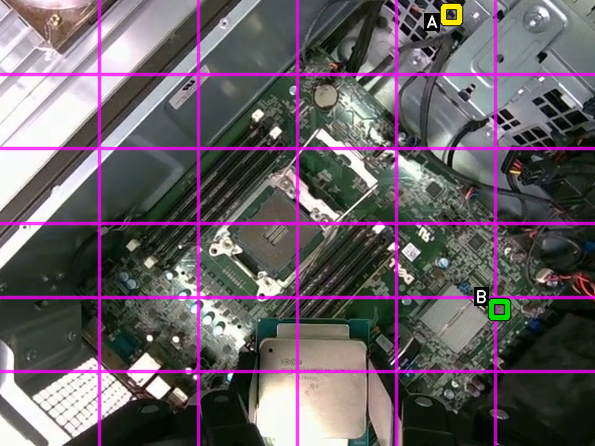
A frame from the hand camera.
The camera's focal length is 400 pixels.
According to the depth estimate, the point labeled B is 34.5 centimetres from the camera.
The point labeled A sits 29.5 centimetres from the camera.
